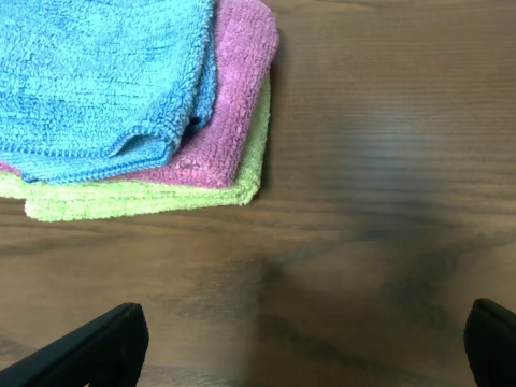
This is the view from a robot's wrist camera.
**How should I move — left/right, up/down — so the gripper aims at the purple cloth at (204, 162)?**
Needs 0.045 m left and 0.011 m up to point at the purple cloth at (204, 162).

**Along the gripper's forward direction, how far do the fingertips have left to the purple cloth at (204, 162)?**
About 0.088 m along the axis.

